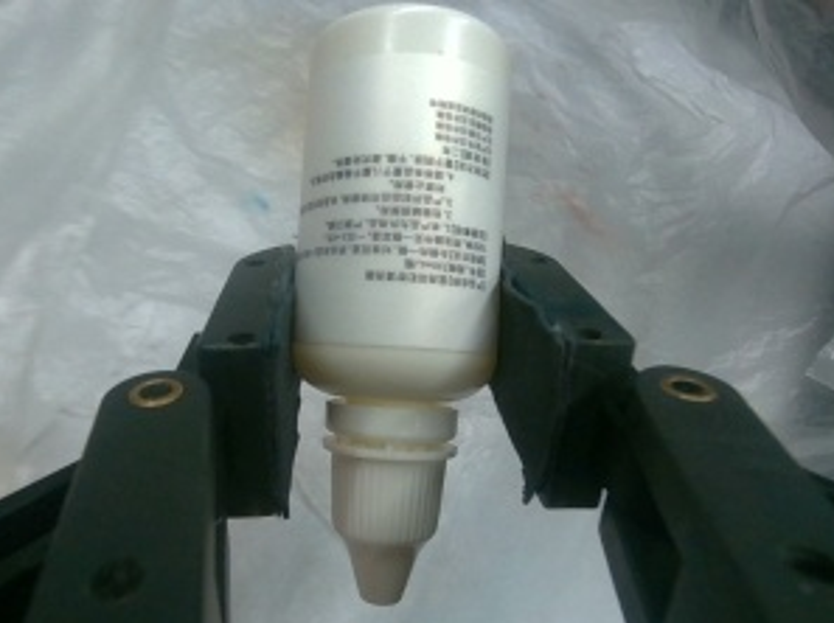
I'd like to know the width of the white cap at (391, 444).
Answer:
~1.7 cm.
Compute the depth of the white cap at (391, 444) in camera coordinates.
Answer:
~9.5 cm.
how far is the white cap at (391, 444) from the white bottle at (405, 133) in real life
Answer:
~4.9 cm.
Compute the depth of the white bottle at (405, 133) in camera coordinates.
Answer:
~9.5 cm.
